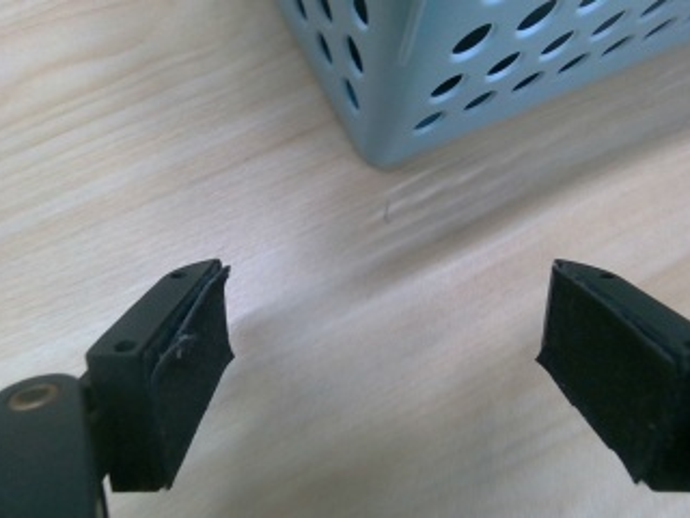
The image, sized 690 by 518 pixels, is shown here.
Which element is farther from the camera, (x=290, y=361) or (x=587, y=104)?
(x=587, y=104)

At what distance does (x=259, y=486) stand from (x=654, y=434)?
8.8cm

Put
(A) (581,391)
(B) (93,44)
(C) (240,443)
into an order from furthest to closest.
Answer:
1. (B) (93,44)
2. (C) (240,443)
3. (A) (581,391)

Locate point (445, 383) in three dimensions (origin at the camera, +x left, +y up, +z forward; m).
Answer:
(-0.027, -0.034, 0.127)

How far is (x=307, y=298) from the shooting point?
0.129 meters

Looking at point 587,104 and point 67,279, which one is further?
point 587,104

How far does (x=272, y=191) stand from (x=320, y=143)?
2.1cm

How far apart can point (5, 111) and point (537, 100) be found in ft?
0.518

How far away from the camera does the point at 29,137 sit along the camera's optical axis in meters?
0.133

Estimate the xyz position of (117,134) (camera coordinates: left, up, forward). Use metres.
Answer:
(0.066, 0.036, 0.135)

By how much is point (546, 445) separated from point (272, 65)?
13.6 centimetres

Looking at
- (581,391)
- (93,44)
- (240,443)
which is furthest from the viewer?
(93,44)

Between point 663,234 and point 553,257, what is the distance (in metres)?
0.037

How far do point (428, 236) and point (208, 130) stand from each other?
0.072 meters

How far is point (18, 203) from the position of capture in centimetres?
12.8

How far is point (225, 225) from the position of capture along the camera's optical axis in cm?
13.1

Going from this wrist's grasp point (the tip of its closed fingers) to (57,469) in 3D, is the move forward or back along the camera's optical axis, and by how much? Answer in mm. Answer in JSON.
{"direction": "back", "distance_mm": 63}

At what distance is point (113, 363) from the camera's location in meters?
0.064

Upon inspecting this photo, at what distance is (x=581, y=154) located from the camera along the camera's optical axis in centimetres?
14.7

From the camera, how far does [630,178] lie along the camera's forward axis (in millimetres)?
147

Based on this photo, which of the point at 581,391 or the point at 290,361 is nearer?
the point at 581,391

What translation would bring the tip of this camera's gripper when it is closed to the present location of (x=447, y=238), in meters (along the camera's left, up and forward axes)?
(-0.021, 0.014, 0.023)

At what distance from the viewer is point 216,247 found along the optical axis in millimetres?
130

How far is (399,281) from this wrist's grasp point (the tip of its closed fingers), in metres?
0.020

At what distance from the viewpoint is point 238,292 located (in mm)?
127

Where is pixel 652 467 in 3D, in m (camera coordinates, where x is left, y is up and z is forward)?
(-0.046, -0.031, 0.070)

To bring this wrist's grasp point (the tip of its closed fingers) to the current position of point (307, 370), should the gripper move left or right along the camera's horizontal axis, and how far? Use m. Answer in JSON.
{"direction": "left", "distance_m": 0.019}
